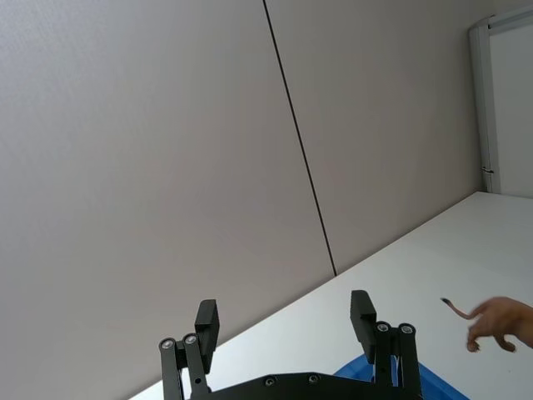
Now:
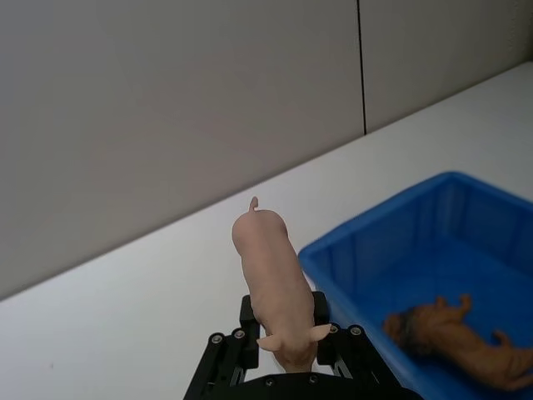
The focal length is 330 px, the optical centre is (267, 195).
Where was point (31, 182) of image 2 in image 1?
[25, 363]
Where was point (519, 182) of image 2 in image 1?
[464, 333]
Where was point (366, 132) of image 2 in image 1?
[336, 274]
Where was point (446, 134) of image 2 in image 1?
[405, 275]
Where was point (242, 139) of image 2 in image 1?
[218, 298]
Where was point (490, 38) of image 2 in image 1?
[436, 179]
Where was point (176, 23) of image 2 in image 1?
[156, 217]
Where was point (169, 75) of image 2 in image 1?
[150, 256]
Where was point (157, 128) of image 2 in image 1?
[141, 300]
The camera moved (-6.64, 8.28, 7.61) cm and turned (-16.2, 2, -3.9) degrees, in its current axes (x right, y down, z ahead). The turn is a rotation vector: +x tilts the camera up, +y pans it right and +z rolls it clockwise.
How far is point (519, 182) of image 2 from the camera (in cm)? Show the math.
Same point in image 1: (464, 333)
Lens distortion: small
Corrected for the turn = (464, 333) rotated by (16.2, -2, 3.9) degrees = (429, 242)
Shift in x = 429 - 519 = -90 px
Pixels from centre = 429 - 267 = 162 px
Depth = (focal length × move right - pixels from centre × move ahead) / shift = (330 × (-6.64) - 162 × 7.61) / (-90) = (-2191.2 - 1232.82) / (-90) = -3424.02 / (-90) = 38.0 cm
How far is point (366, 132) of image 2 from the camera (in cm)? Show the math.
Same point in image 1: (336, 274)
Lens distortion: small
Corrected for the turn = (336, 274) rotated by (16.2, -2, 3.9) degrees = (320, 183)
Shift in y = 183 - 132 = 51 px
Pixels from centre = 183 - 195 = -12 px
Depth = (focal length × move down - pixels from centre × move ahead) / shift = (330 × 8.28 - (-12) × 7.61) / 51 = (2732.4 - (-91.32)) / 51 = 2823.72 / 51 = 55.4 cm
